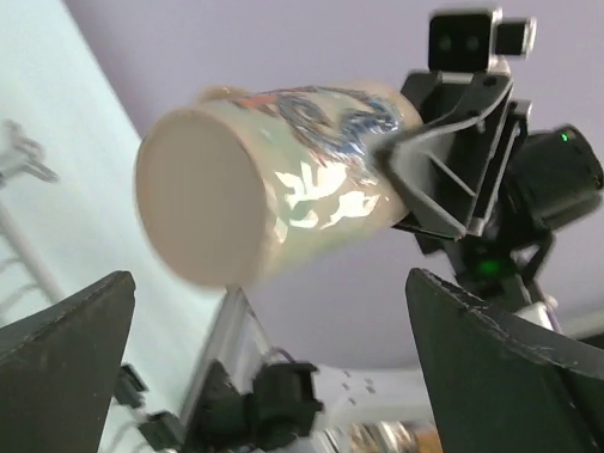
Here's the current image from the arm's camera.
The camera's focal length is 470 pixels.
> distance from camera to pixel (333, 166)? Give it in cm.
19.1 cm
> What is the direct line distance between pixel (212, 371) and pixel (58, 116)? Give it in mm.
381 mm
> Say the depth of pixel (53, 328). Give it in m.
0.093 m
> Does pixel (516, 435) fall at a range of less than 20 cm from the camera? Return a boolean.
True
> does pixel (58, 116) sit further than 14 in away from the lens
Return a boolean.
True
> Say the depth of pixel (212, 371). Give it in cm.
63.4 cm
